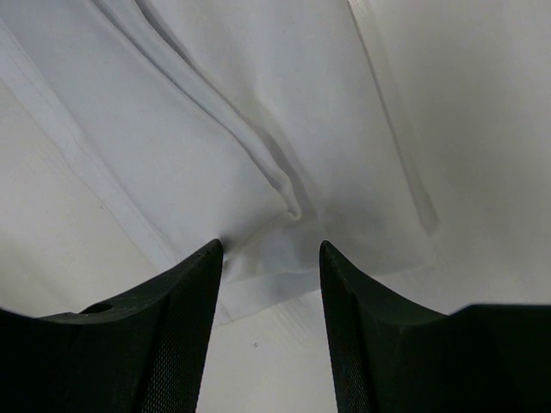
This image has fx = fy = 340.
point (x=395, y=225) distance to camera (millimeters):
161
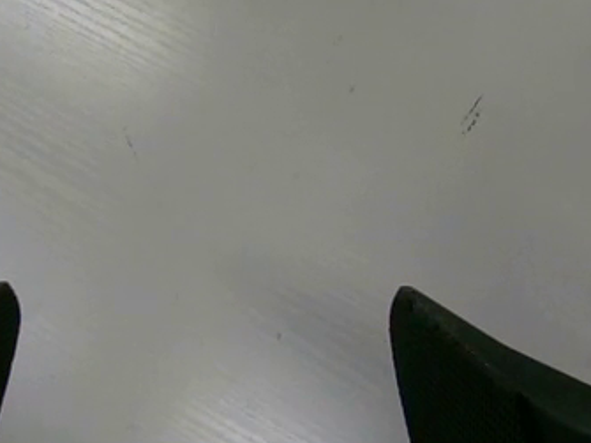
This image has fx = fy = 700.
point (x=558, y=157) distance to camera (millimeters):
331
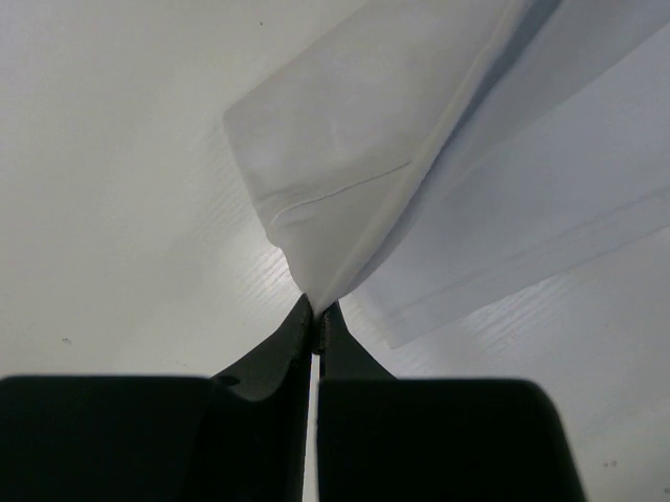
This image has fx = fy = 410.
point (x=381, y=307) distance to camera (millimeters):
269
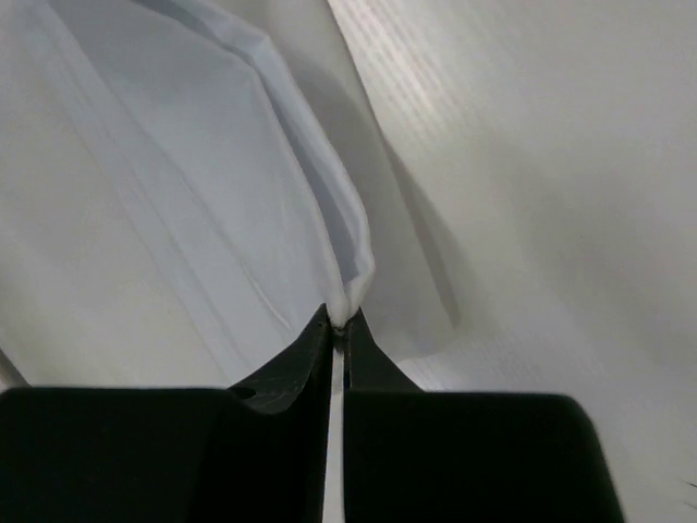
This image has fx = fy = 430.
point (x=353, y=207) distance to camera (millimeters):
228
